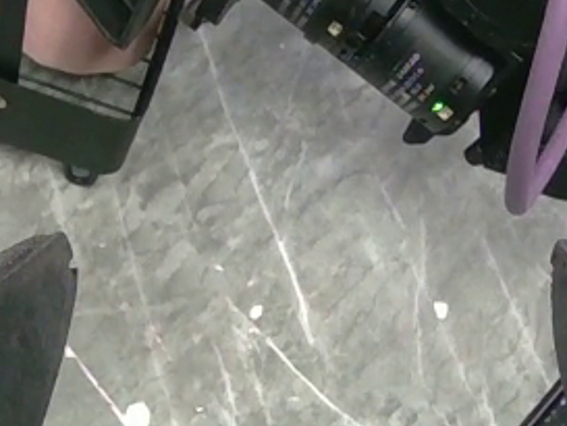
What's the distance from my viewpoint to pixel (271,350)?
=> 44.7 centimeters
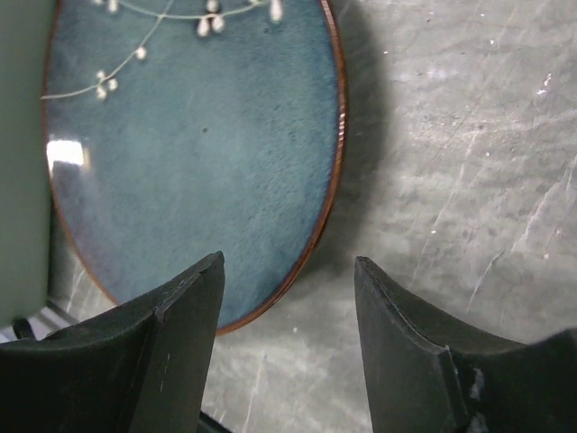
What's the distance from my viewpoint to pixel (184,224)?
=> 21.6 centimeters
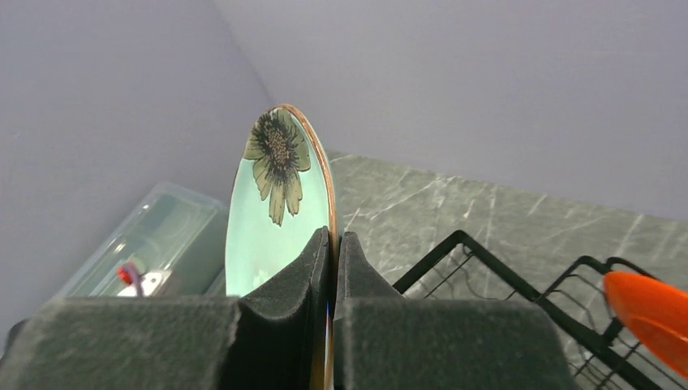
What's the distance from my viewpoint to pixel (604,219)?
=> 61.1 centimeters
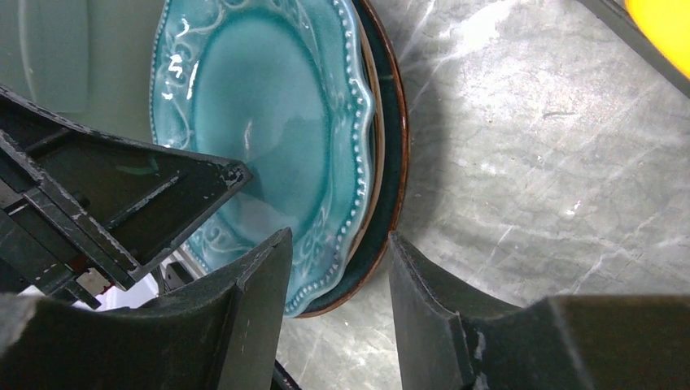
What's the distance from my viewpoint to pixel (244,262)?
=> 10.4 centimeters
